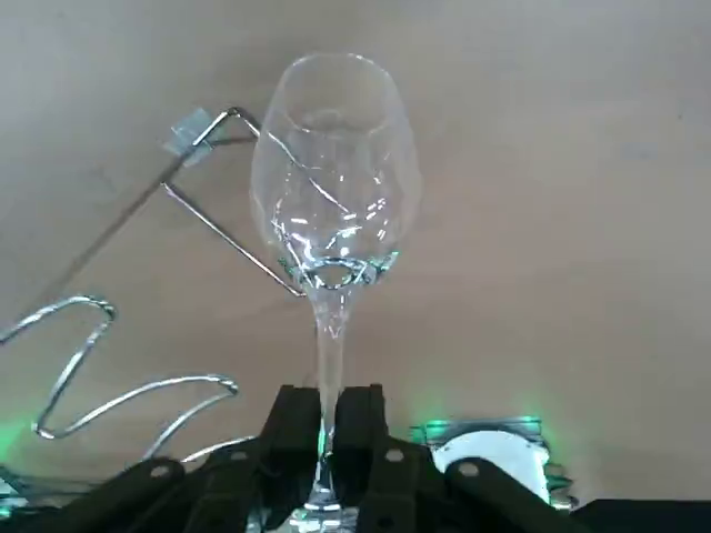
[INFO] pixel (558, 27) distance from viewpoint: 0.319 m
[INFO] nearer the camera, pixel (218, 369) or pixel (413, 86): Pixel (413, 86)
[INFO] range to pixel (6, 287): 0.538 m
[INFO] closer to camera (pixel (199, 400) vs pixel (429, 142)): Pixel (429, 142)
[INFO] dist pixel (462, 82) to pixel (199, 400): 0.587 m
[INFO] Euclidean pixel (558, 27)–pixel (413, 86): 0.114 m
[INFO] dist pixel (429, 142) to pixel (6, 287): 0.549 m
